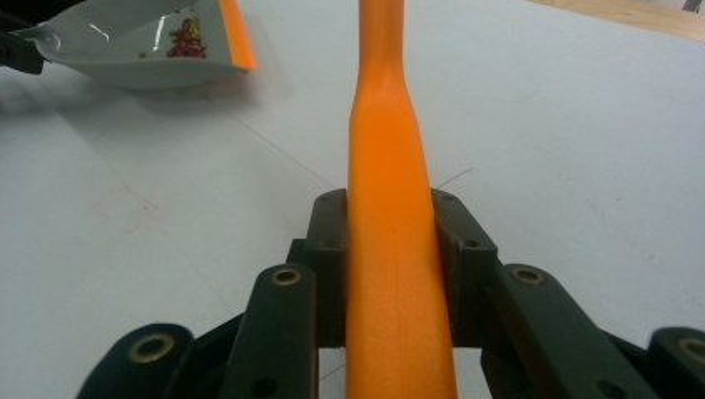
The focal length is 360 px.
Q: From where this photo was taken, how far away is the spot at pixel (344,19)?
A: 14.8 in.
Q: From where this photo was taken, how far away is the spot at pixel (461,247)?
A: 2.9 in.
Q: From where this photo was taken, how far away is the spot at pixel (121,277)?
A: 8.0 in.
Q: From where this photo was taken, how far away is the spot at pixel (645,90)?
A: 10.2 in.
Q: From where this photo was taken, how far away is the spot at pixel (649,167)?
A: 8.5 in.
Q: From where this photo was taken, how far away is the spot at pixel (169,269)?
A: 8.0 in.
